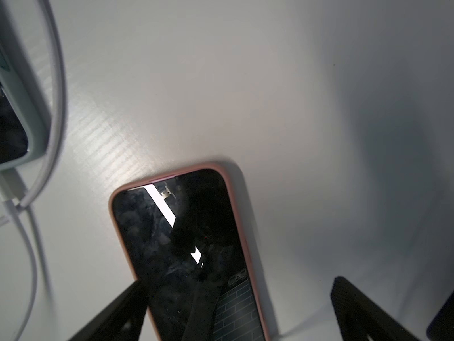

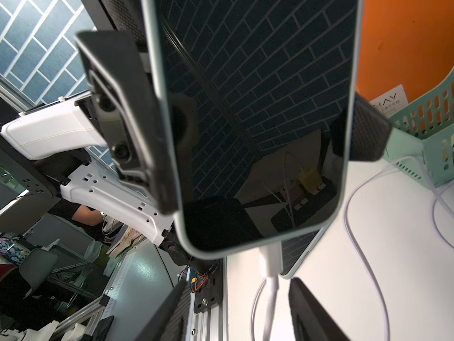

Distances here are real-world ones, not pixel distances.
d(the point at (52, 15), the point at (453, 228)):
83.9 centimeters
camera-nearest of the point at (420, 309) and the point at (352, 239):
the point at (420, 309)
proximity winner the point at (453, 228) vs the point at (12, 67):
the point at (453, 228)
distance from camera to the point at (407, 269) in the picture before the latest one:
13.3 centimeters
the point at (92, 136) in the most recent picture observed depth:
23.9 centimeters
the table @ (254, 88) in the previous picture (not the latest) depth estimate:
11.4 centimeters
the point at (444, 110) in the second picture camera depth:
30.0 centimeters
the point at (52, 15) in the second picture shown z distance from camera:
47.0 centimeters
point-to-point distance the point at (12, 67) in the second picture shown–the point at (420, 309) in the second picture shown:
91.6 centimeters
